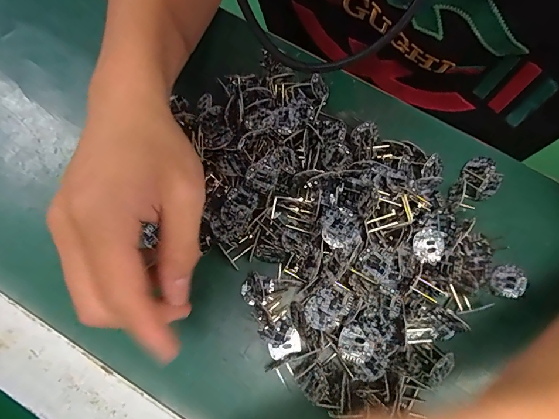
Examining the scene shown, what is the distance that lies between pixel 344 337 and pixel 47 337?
210 mm

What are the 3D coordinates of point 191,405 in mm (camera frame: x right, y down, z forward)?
(-60, 135, 256)

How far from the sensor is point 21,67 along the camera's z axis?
12.70 inches

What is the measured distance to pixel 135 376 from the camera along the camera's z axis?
0.844 ft

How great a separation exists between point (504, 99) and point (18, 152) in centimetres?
38.5

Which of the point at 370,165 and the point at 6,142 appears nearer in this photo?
the point at 370,165

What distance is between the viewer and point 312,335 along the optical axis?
251 millimetres

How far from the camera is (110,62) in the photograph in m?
0.222

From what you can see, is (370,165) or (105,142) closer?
(105,142)

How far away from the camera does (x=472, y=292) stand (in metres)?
0.257

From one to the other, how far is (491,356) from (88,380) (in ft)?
0.958

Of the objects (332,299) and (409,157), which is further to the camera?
(409,157)

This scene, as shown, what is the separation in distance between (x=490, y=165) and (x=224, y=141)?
20.3 centimetres

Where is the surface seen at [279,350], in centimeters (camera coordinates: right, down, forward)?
(0.0, 9.9, 26.2)

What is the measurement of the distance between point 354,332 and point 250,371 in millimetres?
81

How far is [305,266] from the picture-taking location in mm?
259

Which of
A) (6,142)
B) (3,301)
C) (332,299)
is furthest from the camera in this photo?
(6,142)

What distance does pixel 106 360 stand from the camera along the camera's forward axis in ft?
0.855

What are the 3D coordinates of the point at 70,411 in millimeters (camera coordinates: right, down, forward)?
(-142, 138, 254)

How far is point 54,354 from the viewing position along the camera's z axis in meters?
0.263

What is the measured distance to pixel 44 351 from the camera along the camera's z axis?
0.264m

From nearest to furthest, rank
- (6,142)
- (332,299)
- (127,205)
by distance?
(127,205)
(332,299)
(6,142)

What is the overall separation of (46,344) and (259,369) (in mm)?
153
